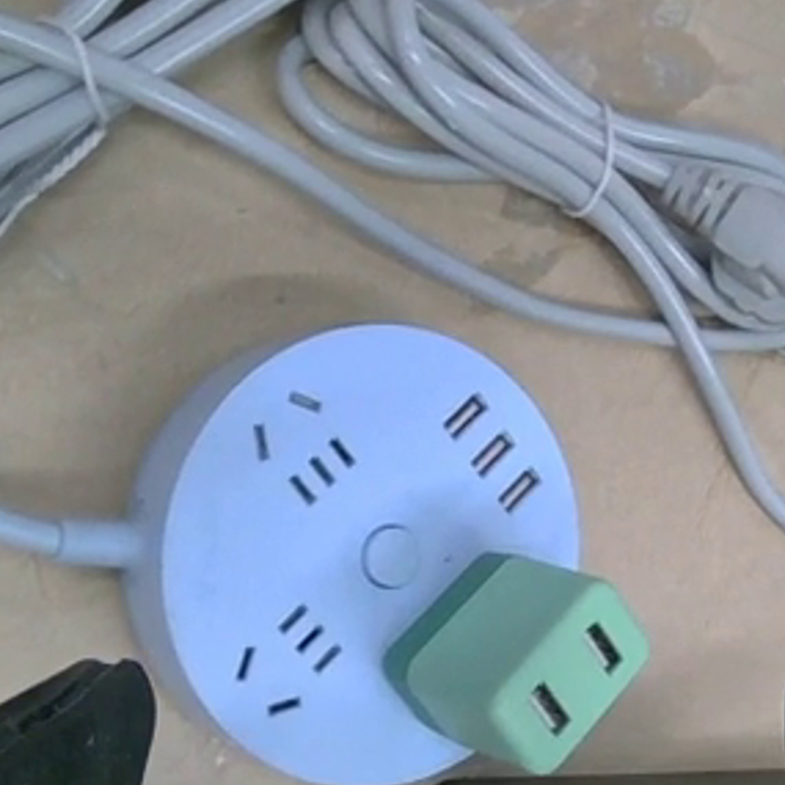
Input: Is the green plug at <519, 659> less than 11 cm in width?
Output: yes
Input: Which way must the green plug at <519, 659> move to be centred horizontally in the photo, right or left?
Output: left
